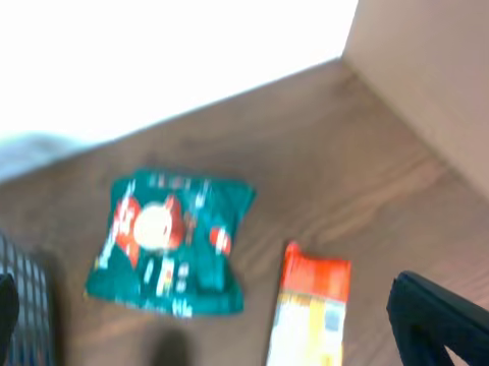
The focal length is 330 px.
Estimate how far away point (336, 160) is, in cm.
57.6
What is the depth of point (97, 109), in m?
0.584
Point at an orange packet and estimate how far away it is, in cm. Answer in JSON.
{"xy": [306, 345], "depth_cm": 40.4}
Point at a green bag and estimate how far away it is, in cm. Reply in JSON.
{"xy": [161, 270], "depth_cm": 43.2}
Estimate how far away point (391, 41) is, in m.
0.576
